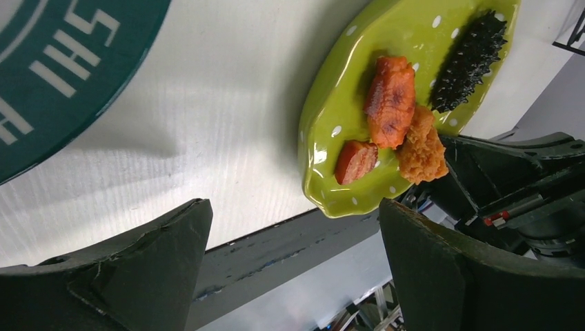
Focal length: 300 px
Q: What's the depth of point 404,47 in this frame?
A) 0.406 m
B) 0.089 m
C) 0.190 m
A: C
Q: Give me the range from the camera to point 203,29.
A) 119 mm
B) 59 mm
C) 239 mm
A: A
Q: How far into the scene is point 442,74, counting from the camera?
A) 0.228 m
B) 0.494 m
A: A
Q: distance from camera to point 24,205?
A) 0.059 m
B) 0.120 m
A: B
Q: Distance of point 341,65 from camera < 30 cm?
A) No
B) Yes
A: B
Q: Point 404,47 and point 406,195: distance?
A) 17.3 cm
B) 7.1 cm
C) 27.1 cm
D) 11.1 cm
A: C
